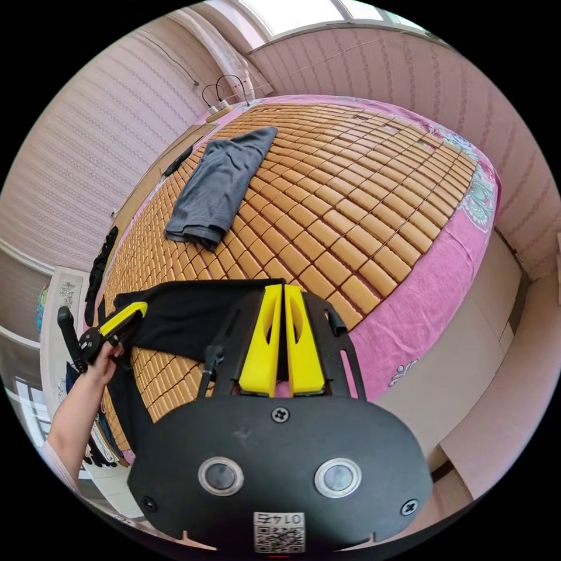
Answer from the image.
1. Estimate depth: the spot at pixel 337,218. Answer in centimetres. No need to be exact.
I'd say 19 centimetres.
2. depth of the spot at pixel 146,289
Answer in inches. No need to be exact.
Depth: 14 inches.
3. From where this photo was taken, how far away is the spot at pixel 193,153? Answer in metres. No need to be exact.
I'd say 0.52 metres.
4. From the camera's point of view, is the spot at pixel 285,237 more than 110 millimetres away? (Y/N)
Y
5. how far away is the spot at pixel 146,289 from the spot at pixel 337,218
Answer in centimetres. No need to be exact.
roughly 47 centimetres
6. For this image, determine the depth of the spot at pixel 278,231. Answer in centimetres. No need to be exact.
Approximately 22 centimetres.
